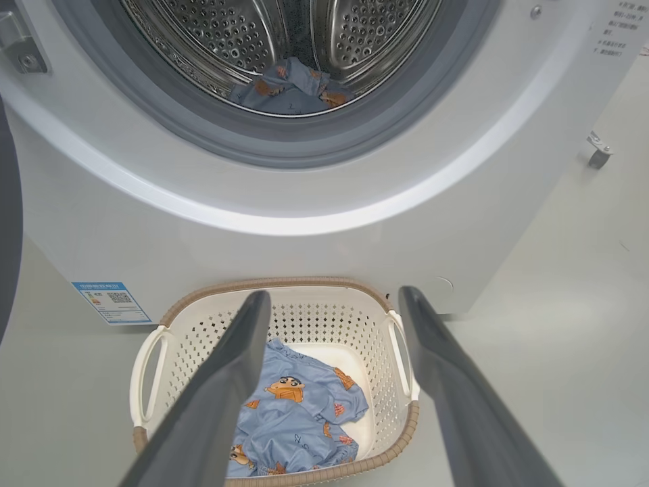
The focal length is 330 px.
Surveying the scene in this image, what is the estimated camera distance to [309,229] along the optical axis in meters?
0.39

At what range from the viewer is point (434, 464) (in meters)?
0.44

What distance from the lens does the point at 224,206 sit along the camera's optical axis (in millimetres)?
364

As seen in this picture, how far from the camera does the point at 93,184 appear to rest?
12.28 inches

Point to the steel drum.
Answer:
[229,38]

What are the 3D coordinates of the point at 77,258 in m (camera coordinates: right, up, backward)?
(-0.289, -0.017, -0.381)

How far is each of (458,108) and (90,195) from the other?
1.183 ft

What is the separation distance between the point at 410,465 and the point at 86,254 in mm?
496

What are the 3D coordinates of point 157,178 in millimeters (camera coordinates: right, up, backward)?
(-168, 65, -335)

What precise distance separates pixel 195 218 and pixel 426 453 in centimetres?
44.4

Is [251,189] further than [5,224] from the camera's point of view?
Yes

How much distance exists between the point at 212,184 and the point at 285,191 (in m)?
0.08

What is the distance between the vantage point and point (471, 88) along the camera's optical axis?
0.957ft

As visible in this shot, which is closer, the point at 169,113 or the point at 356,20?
the point at 169,113

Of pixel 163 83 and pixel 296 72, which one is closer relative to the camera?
pixel 163 83

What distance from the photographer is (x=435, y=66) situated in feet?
0.95

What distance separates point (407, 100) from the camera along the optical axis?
309 mm

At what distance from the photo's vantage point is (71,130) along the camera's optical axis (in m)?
0.29
